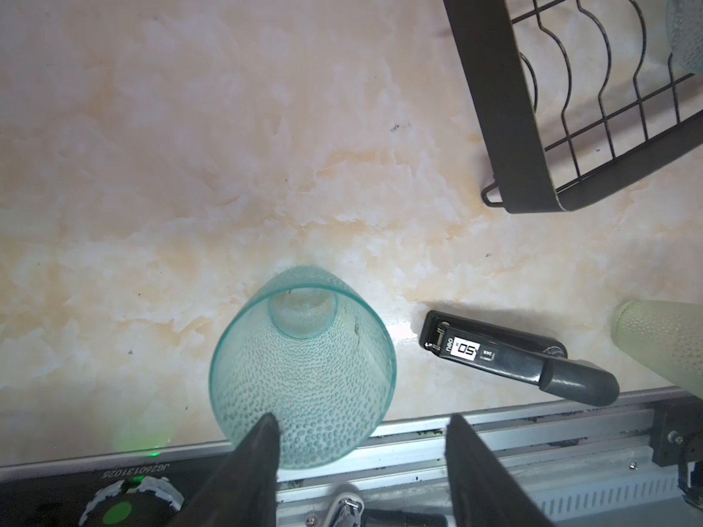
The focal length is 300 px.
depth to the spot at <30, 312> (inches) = 8.1
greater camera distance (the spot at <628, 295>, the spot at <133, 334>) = spot at <628, 295>
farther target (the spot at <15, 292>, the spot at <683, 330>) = spot at <683, 330>
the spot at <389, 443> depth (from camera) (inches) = 10.4
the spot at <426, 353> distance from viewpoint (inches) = 10.2
